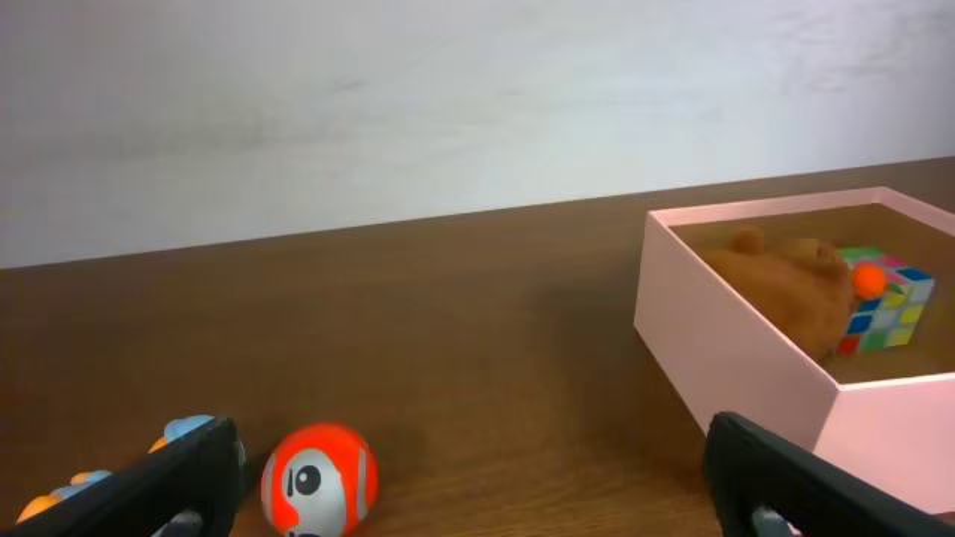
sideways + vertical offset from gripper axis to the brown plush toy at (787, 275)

Aligning the claw with the brown plush toy at (787, 275) in the gripper frame takes 19.3cm right and 6.4cm down.

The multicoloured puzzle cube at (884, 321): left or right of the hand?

Looks like right.

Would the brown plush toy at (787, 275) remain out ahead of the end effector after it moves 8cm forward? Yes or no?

yes

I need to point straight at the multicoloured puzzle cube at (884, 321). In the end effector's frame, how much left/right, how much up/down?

It's 28.2cm right and 10.7cm down in the gripper's frame.

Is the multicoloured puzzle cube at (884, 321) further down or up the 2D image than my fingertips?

The multicoloured puzzle cube at (884, 321) is further up in the 2D image.

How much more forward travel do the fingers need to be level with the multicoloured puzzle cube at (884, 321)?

Estimated 21.4cm.

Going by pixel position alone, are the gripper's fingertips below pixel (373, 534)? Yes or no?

No.

